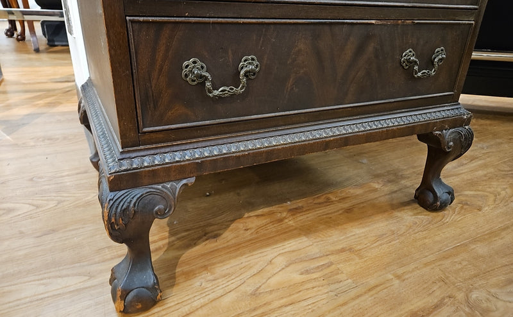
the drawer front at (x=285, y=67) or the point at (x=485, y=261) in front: the drawer front at (x=285, y=67)
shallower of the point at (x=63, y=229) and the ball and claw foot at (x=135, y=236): the ball and claw foot at (x=135, y=236)
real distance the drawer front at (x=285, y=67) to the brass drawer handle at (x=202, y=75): 16.2 cm
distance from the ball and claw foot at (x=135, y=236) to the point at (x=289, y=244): 36.8 cm
